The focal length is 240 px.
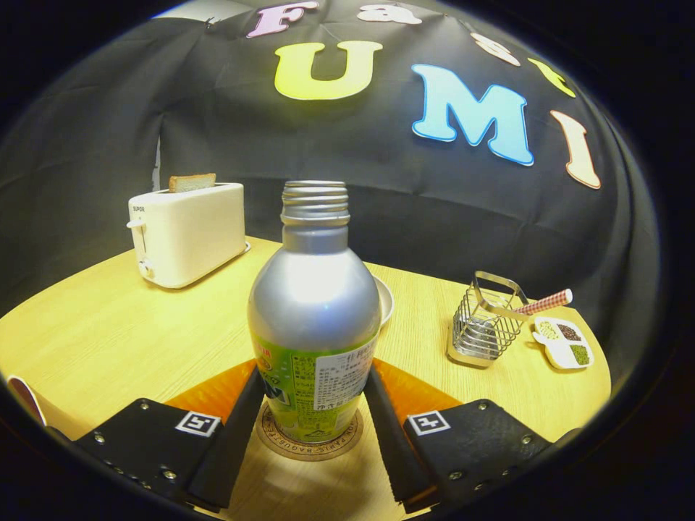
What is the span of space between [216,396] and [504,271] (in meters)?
0.630

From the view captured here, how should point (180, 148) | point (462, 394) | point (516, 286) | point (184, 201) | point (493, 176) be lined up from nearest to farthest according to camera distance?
point (462, 394)
point (516, 286)
point (184, 201)
point (493, 176)
point (180, 148)

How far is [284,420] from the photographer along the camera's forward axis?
0.109m

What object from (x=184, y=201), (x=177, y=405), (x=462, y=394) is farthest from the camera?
(x=184, y=201)

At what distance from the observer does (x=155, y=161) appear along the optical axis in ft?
2.095

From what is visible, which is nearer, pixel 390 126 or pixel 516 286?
pixel 516 286

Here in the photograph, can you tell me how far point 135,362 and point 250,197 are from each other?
57.7 centimetres

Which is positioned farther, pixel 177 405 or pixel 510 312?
pixel 510 312

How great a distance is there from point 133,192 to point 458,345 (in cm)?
107.9

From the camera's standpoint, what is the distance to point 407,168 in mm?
497

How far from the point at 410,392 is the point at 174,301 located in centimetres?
34.7

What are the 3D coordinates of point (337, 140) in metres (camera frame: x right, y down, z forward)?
(-0.015, -0.336, 0.512)

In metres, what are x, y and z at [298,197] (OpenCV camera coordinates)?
(-0.018, -0.027, 0.084)

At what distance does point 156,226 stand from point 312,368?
0.328m

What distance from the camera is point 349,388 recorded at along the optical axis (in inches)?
3.89

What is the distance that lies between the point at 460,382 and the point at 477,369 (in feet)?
0.120

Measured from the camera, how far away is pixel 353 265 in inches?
3.73

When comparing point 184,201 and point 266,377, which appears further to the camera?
point 184,201

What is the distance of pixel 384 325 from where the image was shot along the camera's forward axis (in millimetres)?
292

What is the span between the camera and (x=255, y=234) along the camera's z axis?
0.657 metres

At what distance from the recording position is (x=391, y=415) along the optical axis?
80mm

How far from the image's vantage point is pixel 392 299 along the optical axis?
299 mm

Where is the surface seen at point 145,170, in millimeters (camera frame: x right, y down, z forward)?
(-768, -429, 607)
